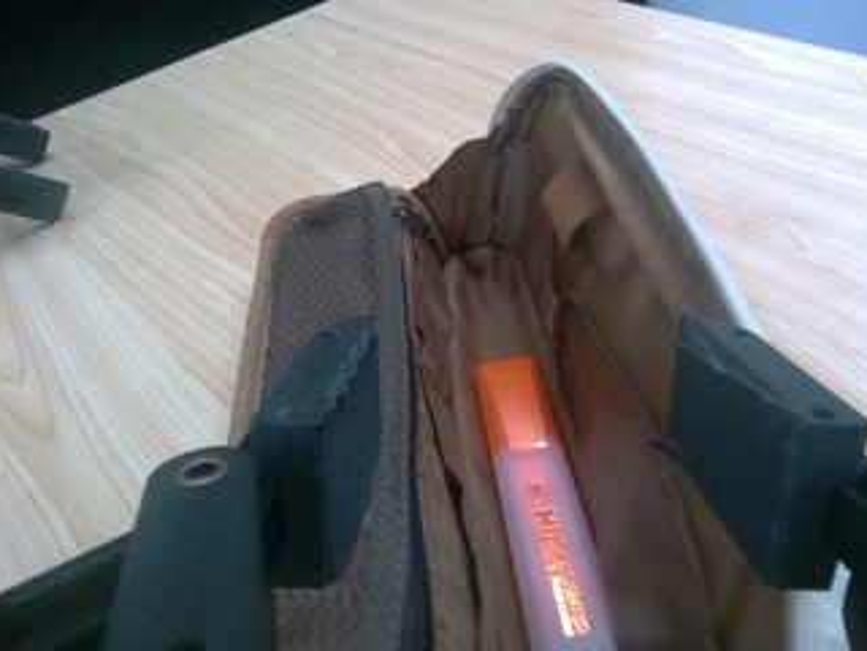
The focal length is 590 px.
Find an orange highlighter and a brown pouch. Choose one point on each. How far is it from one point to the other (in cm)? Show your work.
Orange highlighter: at (551, 543), depth ≈ 17.6 cm
Brown pouch: at (537, 256), depth ≈ 23.9 cm
Difference in the image plane ≈ 9.3 cm
Depth difference = 23.9 − 17.6 = 6.3 cm
Total distance = √(difference in the image plane² + depth difference²) = √(9.3² + 6.3²) = 11.2 cm
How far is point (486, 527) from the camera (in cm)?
18.8
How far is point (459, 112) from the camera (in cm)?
38.5
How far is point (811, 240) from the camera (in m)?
0.275
